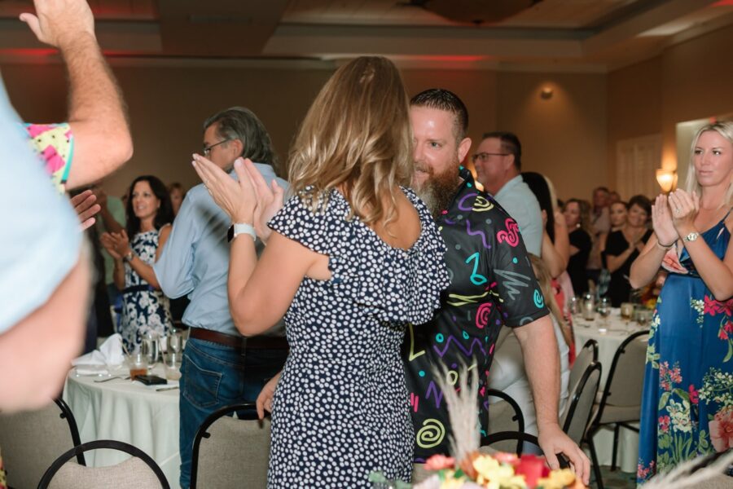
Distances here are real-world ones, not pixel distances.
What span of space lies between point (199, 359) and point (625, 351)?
8.52 feet

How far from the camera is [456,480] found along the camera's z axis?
3.01 ft

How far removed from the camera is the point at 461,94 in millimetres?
14258

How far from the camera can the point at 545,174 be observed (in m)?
15.1

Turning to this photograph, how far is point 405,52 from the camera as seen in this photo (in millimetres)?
13125

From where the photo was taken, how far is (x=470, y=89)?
14.3m

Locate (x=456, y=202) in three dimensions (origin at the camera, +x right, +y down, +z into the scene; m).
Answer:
(0.26, -0.12, 2.39)

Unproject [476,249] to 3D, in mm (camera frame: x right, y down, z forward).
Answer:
(302, 15, 2289)

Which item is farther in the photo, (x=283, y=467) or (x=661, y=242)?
(x=661, y=242)

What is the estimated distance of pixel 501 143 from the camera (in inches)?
211

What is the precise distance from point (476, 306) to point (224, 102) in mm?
12649

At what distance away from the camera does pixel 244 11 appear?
10180 millimetres

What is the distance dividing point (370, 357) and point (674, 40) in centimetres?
1193

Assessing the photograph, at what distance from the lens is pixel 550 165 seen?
1514 centimetres

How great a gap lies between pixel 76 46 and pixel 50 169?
289 mm

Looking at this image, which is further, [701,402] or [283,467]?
[701,402]

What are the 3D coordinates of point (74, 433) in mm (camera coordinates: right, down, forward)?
(-1104, 713, 3139)

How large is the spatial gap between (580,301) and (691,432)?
2.77 meters

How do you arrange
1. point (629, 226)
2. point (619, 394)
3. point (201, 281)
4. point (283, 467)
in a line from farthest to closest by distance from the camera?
point (629, 226), point (619, 394), point (201, 281), point (283, 467)

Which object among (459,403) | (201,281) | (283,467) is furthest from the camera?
(201,281)

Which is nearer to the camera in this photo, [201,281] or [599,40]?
[201,281]

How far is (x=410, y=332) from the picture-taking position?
92.0 inches

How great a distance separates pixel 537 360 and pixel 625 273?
5824mm
